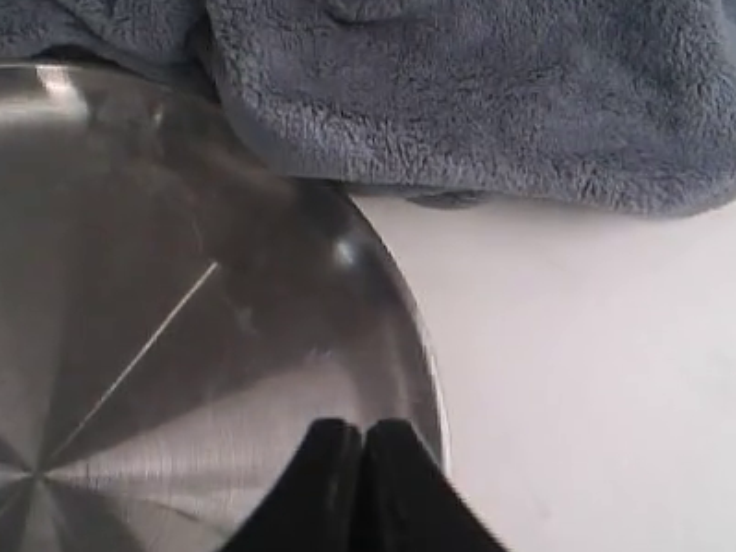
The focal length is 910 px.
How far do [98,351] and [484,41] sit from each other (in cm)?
15.7

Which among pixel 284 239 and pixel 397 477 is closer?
pixel 397 477

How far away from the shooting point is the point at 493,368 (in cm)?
30.6

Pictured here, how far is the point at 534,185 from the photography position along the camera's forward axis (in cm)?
26.8

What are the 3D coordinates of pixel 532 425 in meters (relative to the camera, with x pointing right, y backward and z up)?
(0.055, -0.304, -0.050)

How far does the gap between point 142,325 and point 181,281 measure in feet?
0.063

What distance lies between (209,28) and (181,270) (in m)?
0.079

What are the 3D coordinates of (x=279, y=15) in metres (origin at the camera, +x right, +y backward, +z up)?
(-0.025, -0.258, 0.074)

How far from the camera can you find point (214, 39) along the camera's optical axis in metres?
0.261

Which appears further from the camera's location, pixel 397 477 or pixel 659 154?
pixel 659 154

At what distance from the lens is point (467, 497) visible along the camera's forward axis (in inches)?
11.80

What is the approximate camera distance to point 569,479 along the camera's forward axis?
30.2 centimetres

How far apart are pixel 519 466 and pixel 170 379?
11.8cm

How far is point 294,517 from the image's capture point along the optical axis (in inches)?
3.48

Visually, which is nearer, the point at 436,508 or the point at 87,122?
the point at 436,508

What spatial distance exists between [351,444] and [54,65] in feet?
0.759

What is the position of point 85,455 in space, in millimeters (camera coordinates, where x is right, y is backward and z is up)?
(-91, -293, -58)

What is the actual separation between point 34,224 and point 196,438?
8.9cm

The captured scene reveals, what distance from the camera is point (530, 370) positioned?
307 millimetres

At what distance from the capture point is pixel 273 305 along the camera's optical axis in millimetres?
300

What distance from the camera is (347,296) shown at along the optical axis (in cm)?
29.8
